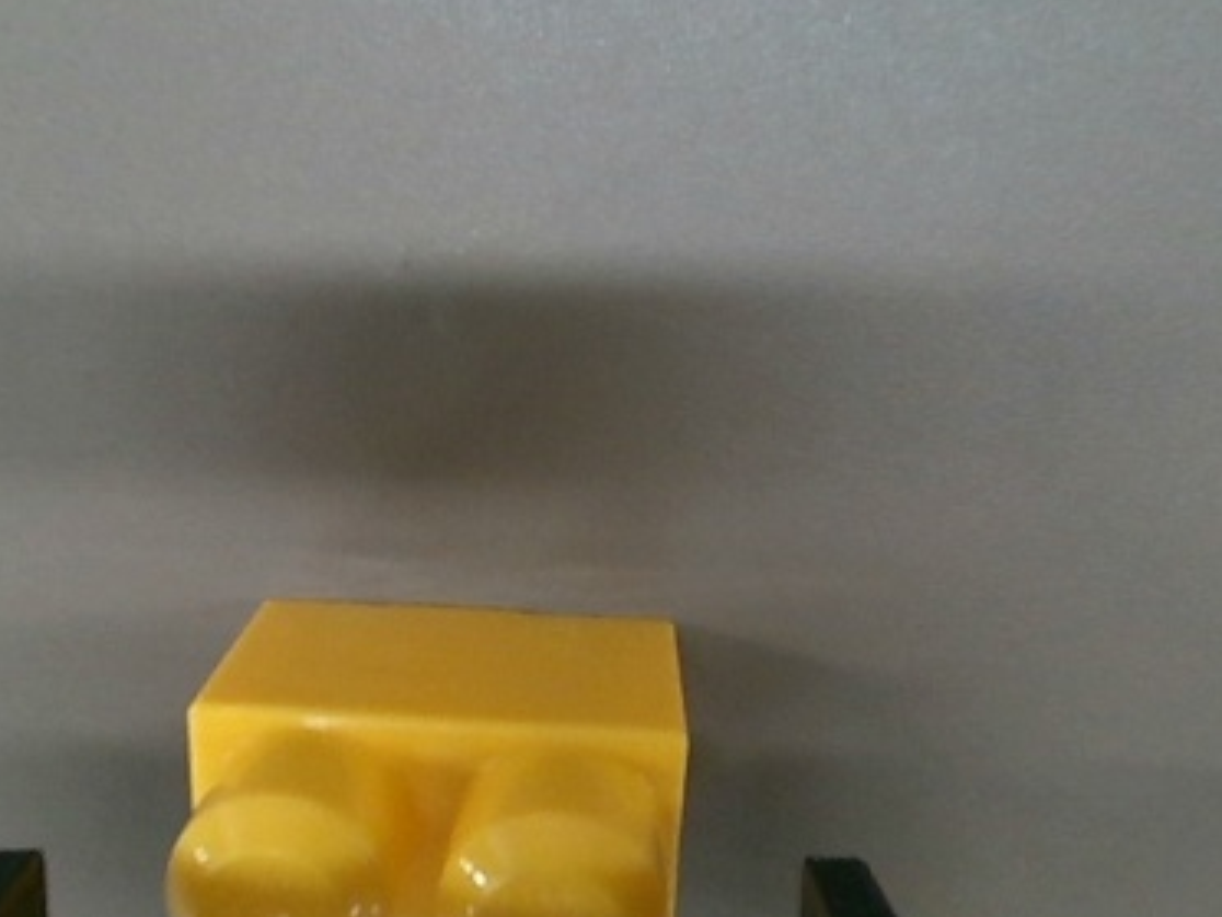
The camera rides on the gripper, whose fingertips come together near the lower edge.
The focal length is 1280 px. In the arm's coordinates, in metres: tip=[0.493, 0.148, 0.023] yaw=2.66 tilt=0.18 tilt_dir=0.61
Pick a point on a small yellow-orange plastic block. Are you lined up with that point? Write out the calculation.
Small yellow-orange plastic block: pixel (458, 774)
Where the gripper would land: (429, 883)
Error right in the image ~ 0.005 m
Error up in the image ~ 0.019 m
Image right, in the arm's axes = (cos(yaw), sin(yaw)) = (cos(2.66), sin(2.66)) = (-0.886, 0.463)
Image up, in the arm's axes = (-sin(yaw), cos(yaw)) = (-0.463, -0.886)
Move = error right * image right + error up * image up = 0.005 * (-0.886, 0.463) + 0.019 * (-0.463, -0.886) = (-0.013, -0.015) m
Target = tip + move = (0.493, 0.148) + (-0.013, -0.015) = (0.480, 0.133) m
Length of the move = sqrt((-0.013)**2 + (-0.015)**2) = 0.01985 m
Lined up (within 0.02 m)? 0.01985 < 0.02, so yes
